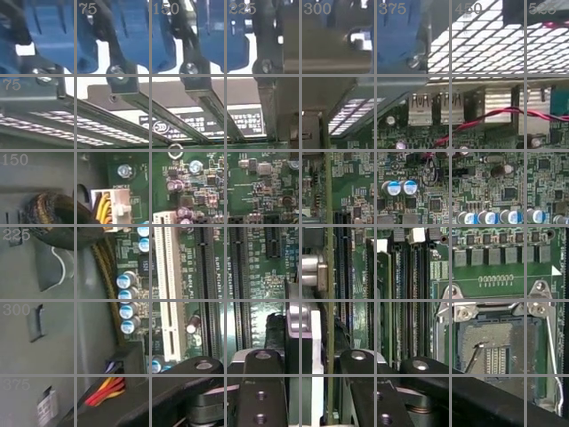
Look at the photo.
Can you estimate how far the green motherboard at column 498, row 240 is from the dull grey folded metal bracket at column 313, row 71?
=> 18.0 centimetres
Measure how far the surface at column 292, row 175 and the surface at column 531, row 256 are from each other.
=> 15.4 centimetres
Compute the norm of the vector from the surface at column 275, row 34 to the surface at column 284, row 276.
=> 14.5 centimetres
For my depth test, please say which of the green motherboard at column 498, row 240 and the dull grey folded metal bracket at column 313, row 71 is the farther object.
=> the green motherboard
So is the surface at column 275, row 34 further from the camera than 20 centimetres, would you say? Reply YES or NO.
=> NO
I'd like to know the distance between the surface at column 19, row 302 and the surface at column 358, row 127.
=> 16.9 centimetres
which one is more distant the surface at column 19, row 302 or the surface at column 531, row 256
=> the surface at column 531, row 256
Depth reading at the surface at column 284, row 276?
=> 21.1 centimetres
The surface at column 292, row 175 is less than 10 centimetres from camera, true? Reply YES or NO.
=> NO
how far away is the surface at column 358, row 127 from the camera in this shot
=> 17.4 centimetres
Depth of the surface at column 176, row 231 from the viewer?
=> 20.2 centimetres
